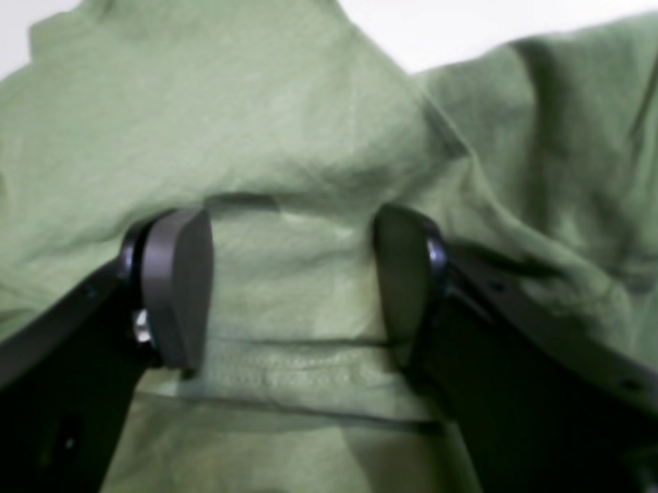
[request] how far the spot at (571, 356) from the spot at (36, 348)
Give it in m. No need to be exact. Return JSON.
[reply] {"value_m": 0.09}
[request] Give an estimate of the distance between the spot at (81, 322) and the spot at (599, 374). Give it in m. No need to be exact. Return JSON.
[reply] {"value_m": 0.08}
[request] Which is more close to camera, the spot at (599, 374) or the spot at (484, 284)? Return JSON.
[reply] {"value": "spot at (599, 374)"}
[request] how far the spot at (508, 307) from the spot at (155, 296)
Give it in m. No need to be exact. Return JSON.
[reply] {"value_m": 0.07}
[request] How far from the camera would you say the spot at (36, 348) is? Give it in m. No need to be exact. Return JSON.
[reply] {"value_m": 0.06}
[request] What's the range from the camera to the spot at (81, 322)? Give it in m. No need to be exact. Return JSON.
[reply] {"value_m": 0.06}
